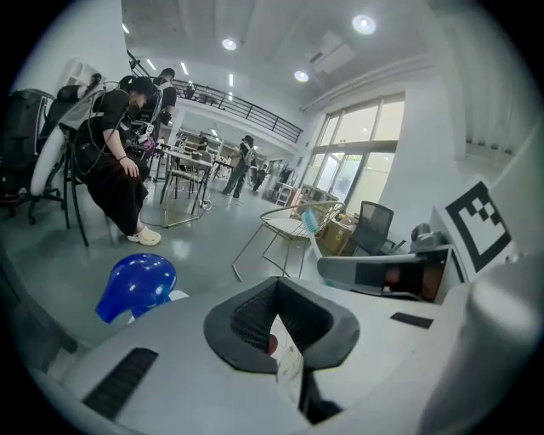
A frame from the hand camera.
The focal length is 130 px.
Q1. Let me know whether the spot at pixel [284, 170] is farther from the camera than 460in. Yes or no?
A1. No

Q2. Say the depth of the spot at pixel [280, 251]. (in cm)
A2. Roughly 145cm from the viewpoint.

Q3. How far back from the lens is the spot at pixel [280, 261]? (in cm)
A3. Roughly 126cm.

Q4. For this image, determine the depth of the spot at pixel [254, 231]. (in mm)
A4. The depth is 1693mm.

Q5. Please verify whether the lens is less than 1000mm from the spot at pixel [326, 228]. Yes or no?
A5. No

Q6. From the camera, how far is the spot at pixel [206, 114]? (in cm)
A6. It's 390cm away.

